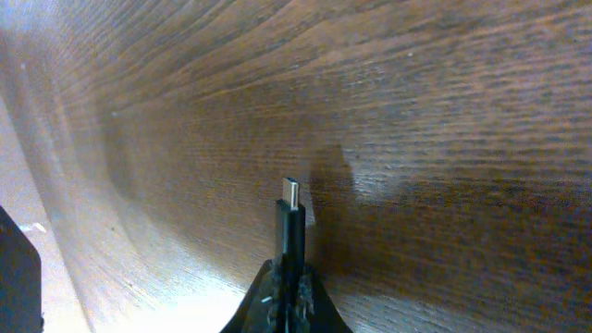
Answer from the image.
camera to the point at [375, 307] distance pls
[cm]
~8.3 cm.
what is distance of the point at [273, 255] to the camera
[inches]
~4.3 in.
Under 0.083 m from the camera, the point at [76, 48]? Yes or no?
No.
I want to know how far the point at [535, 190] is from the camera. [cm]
~5.1 cm.
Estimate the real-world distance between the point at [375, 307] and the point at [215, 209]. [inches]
~3.0 in.
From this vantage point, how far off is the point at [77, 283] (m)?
~0.603 m.
